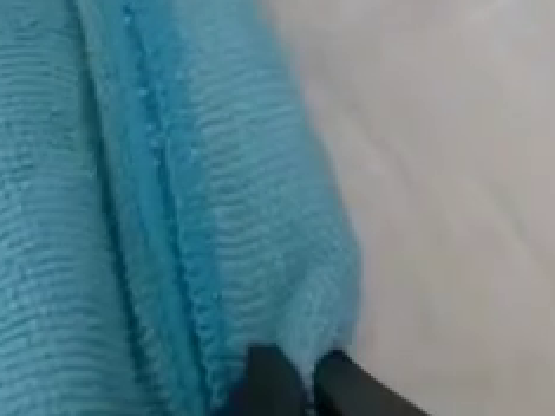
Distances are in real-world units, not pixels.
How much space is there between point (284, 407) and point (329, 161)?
0.054m

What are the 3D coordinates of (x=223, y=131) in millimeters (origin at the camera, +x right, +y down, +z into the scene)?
(-9, -12, 122)

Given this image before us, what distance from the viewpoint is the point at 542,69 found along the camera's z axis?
0.136 m

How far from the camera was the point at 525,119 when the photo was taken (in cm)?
13.2

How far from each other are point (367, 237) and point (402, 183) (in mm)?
11

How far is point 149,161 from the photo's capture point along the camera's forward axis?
0.404 ft

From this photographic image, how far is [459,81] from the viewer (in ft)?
0.445

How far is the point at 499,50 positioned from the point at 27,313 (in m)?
0.091

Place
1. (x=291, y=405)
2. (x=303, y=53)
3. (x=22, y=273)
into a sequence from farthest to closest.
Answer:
(x=303, y=53)
(x=22, y=273)
(x=291, y=405)

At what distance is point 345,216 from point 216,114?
0.026m

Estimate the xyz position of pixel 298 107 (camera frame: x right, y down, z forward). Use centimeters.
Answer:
(0.3, -1.6, 12.8)

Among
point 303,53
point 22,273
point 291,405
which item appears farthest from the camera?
point 303,53

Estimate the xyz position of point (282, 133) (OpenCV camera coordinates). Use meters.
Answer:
(0.001, -0.012, 0.125)

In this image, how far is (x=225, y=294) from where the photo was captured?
0.365 feet

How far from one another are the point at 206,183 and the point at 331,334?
0.030 meters

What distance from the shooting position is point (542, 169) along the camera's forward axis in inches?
5.04

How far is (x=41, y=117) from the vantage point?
0.414 feet

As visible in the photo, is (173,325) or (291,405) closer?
(291,405)

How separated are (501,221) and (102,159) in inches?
2.58

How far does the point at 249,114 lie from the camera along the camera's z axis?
0.409 ft

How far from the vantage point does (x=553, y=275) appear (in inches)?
4.75

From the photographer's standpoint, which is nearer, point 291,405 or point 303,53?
point 291,405

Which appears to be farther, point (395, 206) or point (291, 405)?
point (395, 206)
